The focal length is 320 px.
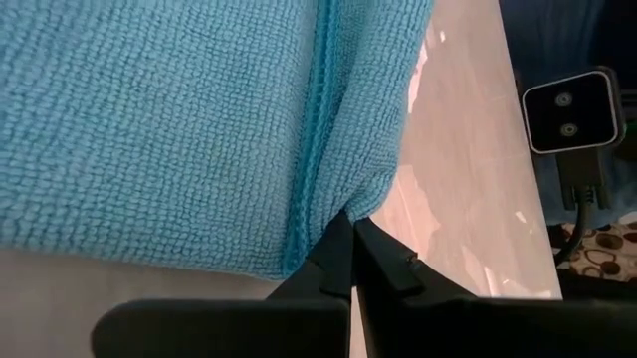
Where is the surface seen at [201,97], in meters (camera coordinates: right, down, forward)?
(-0.037, -0.026, 0.099)

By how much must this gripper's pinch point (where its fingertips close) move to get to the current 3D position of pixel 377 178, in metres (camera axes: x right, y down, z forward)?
(0.009, -0.020, 0.000)

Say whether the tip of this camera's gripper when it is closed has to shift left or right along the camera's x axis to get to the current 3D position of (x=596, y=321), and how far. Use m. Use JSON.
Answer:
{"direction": "right", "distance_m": 0.020}

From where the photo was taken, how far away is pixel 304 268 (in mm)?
71

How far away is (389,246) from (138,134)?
73 millimetres

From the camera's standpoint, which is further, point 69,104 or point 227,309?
point 69,104

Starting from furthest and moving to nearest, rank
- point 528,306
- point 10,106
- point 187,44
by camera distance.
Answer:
point 187,44, point 10,106, point 528,306

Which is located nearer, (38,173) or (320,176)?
(38,173)

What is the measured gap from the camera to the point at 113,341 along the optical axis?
1.45 inches

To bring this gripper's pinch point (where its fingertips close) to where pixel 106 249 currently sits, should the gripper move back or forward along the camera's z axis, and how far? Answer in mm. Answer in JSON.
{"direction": "back", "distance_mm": 30}

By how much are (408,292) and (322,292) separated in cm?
1.6

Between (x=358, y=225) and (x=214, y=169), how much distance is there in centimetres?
4.7

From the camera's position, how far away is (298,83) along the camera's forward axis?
11.8 centimetres

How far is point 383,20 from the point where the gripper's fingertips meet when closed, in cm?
7.6

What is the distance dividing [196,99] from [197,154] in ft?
0.056

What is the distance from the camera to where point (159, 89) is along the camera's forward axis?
0.092 meters

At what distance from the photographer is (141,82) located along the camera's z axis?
0.089m

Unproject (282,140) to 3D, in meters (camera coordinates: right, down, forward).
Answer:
(-0.013, -0.014, 0.111)

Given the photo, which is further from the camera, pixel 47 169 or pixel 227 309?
pixel 47 169

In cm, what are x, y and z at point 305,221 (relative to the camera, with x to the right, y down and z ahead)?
(-0.5, 1.3, 10.6)

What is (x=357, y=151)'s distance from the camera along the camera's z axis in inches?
4.13

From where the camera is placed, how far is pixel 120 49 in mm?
87

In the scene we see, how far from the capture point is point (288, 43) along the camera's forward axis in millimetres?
117

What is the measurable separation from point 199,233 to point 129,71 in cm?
4.9

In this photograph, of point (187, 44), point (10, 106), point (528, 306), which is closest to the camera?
point (528, 306)

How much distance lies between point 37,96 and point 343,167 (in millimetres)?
81

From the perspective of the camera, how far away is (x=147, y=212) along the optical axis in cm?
8.6
